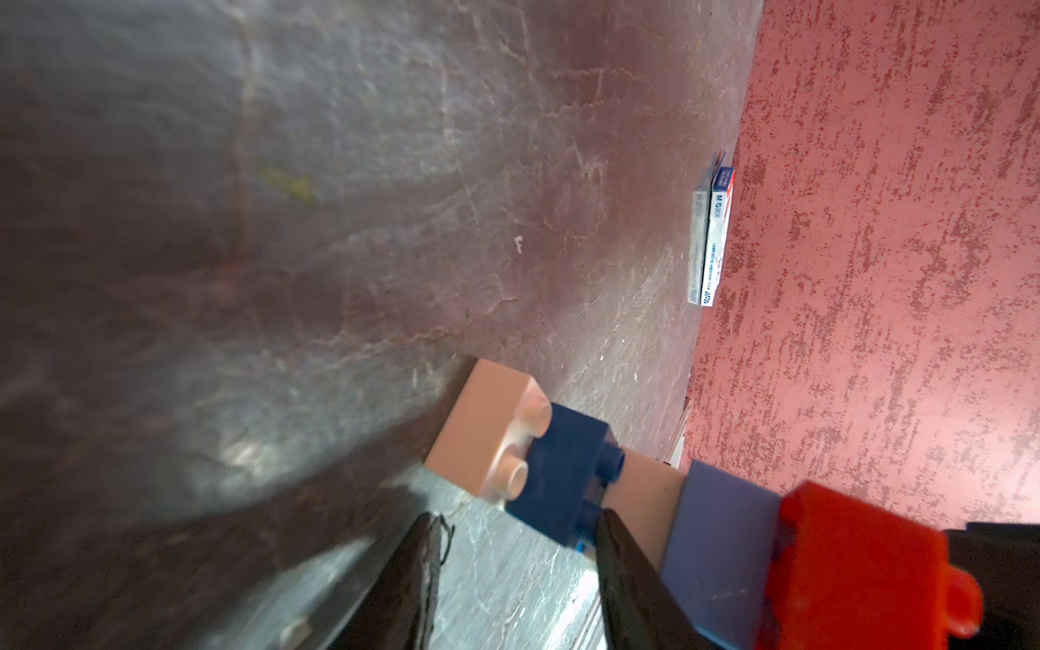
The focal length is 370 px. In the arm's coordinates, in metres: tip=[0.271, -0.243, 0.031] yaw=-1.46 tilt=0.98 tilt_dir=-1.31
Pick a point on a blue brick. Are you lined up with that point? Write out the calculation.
Blue brick: at (576, 459)
Spot straight below the gripper: (516, 530)
Offset right in the image: about 0.016 m
Offset up in the image: about 0.014 m
Image right, in the arm's axes = (cos(yaw), sin(yaw)) = (cos(-1.46), sin(-1.46)) = (0.111, -0.994)
Image up, in the arm's axes = (-sin(yaw), cos(yaw)) = (0.994, 0.111)
Move = offset right * image right + offset up * image up = 0.016 * (0.111, -0.994) + 0.014 * (0.994, 0.111) = (0.016, -0.014) m
Target = tip + move = (0.271, -0.243) + (0.016, -0.014) = (0.287, -0.257) m
Length of the move = sqrt(0.016^2 + (-0.014)^2) = 0.021 m
Lined up (within 0.02 m)? 0.021 >= 0.02, so no
